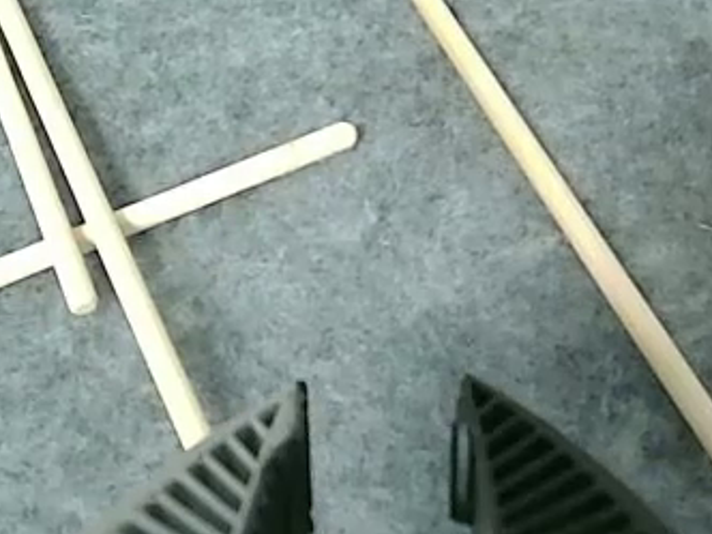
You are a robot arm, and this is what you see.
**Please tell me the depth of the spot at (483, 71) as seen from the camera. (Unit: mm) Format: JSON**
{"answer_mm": 191}

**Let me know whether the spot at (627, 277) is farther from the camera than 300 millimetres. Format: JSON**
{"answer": false}

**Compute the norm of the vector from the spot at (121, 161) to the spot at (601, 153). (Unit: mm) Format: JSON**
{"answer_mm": 97}

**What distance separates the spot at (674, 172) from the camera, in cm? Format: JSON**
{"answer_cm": 18.2}

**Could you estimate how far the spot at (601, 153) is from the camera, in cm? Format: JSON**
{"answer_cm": 18.6}

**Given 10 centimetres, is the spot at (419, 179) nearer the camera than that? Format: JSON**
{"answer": false}

